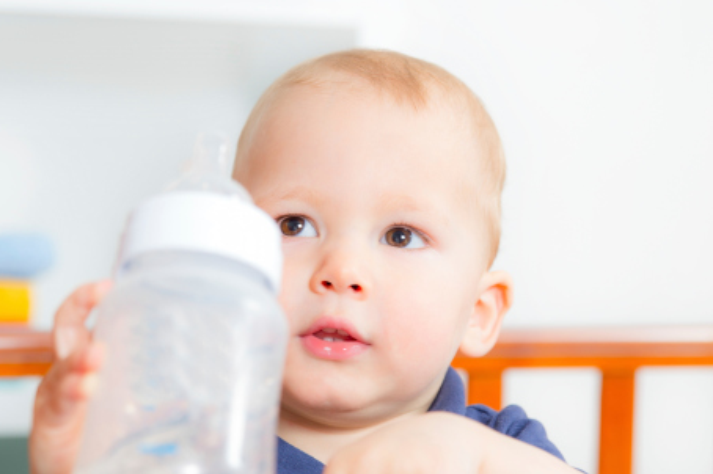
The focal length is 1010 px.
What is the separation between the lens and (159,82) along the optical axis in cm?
156

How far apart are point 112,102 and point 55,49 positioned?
4.7 inches

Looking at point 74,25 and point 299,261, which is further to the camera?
point 74,25

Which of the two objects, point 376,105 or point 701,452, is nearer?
point 376,105

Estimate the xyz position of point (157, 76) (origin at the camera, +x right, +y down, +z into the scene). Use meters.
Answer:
(-0.30, -0.25, 1.54)

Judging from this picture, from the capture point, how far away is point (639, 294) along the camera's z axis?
165 cm

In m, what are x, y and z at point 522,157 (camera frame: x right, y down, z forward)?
(0.26, -0.12, 1.60)

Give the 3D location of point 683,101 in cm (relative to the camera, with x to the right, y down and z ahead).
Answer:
(52, -22, 164)

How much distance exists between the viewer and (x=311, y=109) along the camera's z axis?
0.74 metres

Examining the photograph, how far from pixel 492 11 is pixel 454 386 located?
0.91m

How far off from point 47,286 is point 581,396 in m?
0.87

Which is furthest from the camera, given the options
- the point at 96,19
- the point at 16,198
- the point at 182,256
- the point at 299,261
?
the point at 16,198

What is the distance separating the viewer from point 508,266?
63.1 inches

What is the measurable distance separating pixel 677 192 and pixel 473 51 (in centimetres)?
41

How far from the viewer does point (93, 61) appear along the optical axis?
1519 millimetres

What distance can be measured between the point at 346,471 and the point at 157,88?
1.19 metres

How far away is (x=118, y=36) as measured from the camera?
4.50 ft

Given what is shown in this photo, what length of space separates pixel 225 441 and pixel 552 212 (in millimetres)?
1264

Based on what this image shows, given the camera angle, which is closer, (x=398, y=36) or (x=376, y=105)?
(x=376, y=105)

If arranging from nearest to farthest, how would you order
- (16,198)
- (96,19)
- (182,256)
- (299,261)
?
(182,256) → (299,261) → (96,19) → (16,198)

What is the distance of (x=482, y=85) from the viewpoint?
158cm

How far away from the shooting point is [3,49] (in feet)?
4.76

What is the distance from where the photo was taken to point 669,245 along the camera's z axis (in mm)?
1656
